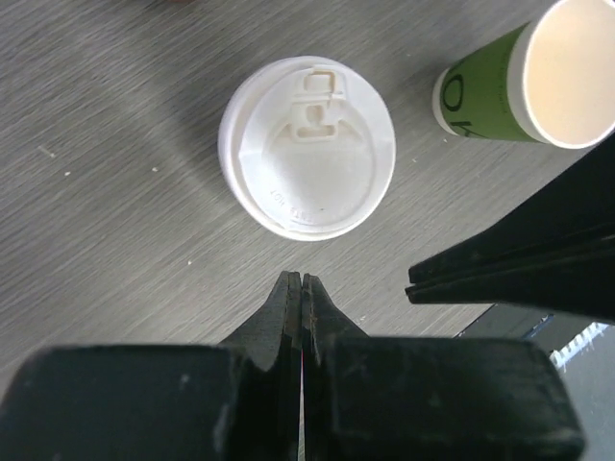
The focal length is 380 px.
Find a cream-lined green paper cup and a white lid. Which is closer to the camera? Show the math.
Cream-lined green paper cup: pixel (539, 85), depth ≈ 21.7 cm
White lid: pixel (308, 136), depth ≈ 17.8 cm
Depths: 17.8 < 21.7
Answer: white lid
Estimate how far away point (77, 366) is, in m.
0.033
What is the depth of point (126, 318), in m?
0.281
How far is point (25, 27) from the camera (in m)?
0.232
